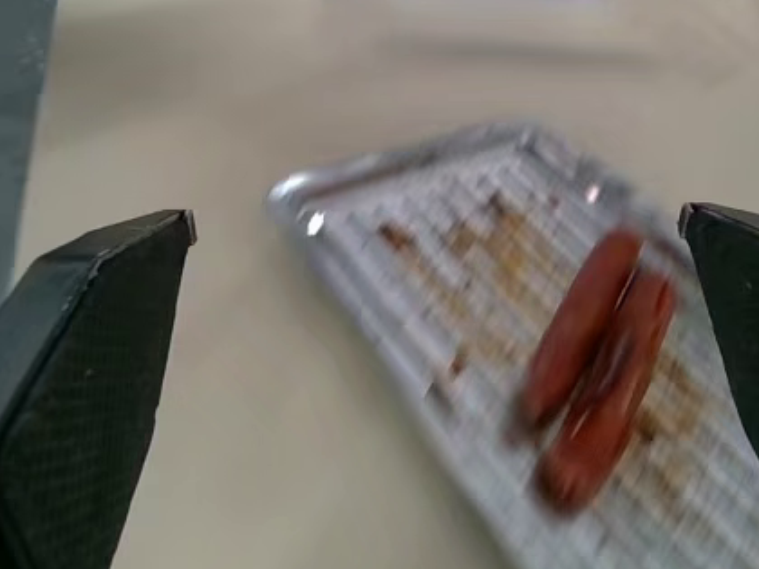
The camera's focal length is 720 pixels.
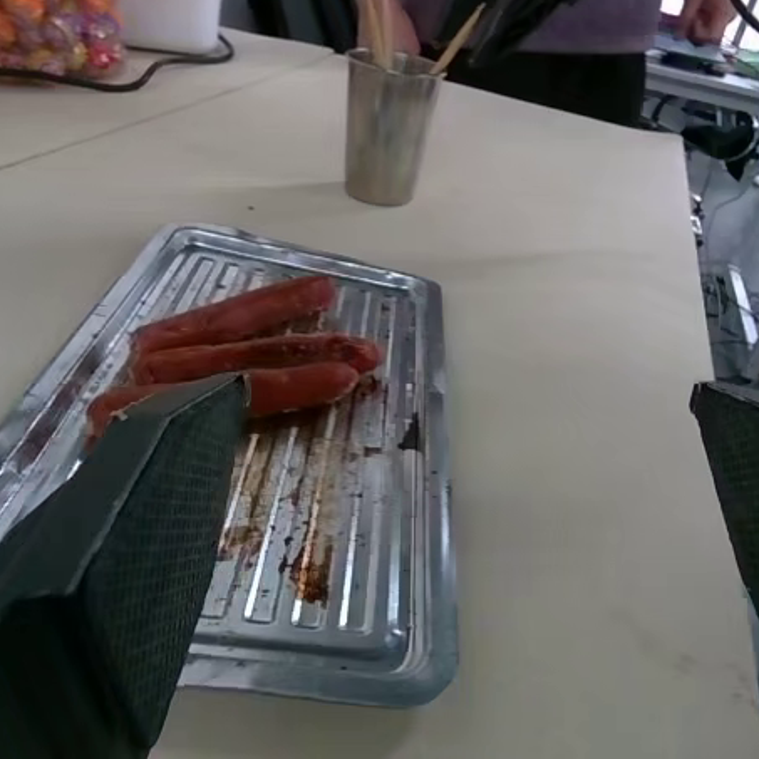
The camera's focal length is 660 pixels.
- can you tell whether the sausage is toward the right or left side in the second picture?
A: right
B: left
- B
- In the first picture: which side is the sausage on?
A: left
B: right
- B
